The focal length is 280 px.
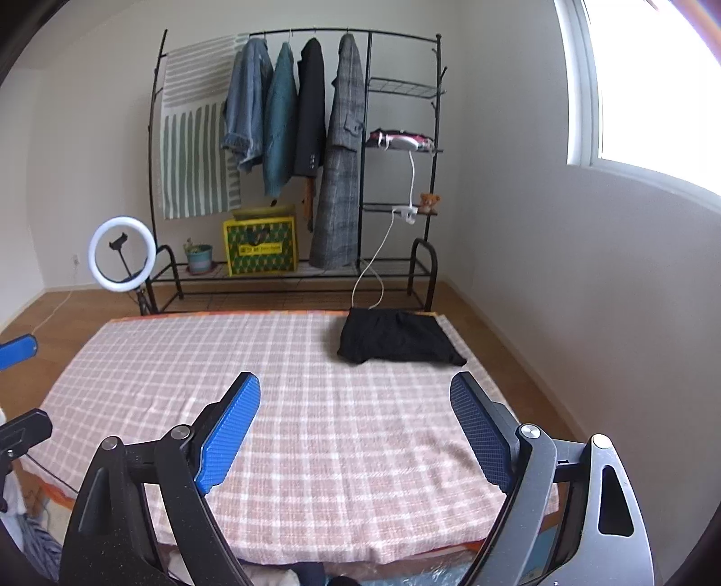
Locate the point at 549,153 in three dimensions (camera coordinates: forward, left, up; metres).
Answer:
(0.774, -0.775, 0.588)

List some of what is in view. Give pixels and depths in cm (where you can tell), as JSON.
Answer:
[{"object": "black clothes rack", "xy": [366, 112]}, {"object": "folded black garment", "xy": [397, 336], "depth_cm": 63.7}, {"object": "yellow crate", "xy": [262, 246], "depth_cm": 115.1}, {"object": "ring light", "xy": [122, 255]}, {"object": "pink checked cloth", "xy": [316, 383], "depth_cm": 52.9}]

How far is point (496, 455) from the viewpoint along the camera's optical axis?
0.217ft

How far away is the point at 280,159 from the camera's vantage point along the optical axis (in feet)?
2.854

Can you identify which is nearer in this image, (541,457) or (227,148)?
(541,457)

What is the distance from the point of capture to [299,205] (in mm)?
1271

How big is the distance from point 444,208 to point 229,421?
5.835ft

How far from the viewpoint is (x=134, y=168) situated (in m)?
1.165

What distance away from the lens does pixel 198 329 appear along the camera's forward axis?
669 mm

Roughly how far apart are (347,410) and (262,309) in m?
1.034

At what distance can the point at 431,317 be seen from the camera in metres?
0.754

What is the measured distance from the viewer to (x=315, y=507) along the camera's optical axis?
296mm

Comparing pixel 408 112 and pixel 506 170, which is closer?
pixel 506 170

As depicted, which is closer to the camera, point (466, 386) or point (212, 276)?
point (466, 386)

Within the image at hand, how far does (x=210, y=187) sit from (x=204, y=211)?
0.115 meters

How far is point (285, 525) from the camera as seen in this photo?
10.45 inches

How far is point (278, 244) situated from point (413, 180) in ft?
2.806

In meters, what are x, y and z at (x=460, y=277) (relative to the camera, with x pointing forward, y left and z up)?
(1.655, -0.671, 0.152)
